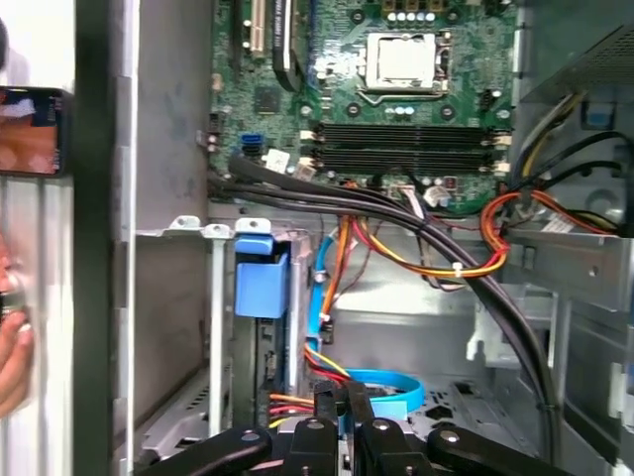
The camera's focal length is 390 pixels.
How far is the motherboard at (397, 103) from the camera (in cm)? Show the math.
Actual size: about 24.8 cm
Edge pixels: (212, 96), (512, 108)
Apparent size = sqrt((512 - 212)^2 + (108 - 96)^2) = 300 px
Distance from the camera = focal length * actual size / apparent size = 390 * 24.8 / 300 = 32.2 cm
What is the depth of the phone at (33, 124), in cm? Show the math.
Actual size: about 7.9 cm
Edge pixels: (32, 176), (34, 87)
Apparent size = sqrt((34 - 32)^2 + (176 - 87)^2) = 89 px
Distance from the camera = focal length * actual size / apparent size = 390 * 7.9 / 89 = 34.6 cm
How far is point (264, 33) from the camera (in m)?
0.32
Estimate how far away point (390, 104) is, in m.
0.32
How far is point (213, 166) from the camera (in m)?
0.34
